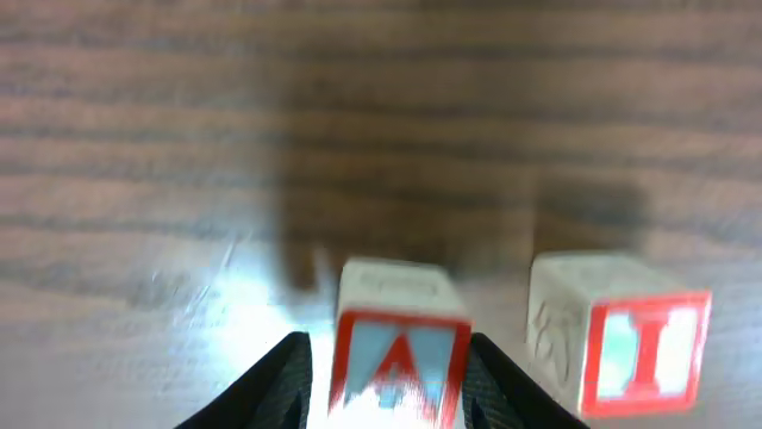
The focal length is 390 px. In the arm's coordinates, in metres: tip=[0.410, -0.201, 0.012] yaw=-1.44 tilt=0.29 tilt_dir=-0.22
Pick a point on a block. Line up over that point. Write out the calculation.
Block: at (400, 356)
Going straight down, the gripper lands at: (379, 351)
Offset right in the image ≈ 0.004 m
Offset up in the image ≈ 0.005 m
Image right, in the arm's axes = (cos(yaw), sin(yaw)) = (cos(-1.44), sin(-1.44)) = (0.130, -0.991)
Image up, in the arm's axes = (-sin(yaw), cos(yaw)) = (0.991, 0.130)
Move = offset right × image right + offset up × image up = 0.004 × (0.130, -0.991) + 0.005 × (0.991, 0.130) = (0.005, -0.003) m
Target = tip + move = (0.410, -0.201) + (0.005, -0.003) = (0.415, -0.204) m
Length of the move = √(0.005² + (-0.003)²) = 0.006 m
Already lined up (within 0.02 m)? 0.006 < 0.02, so yes
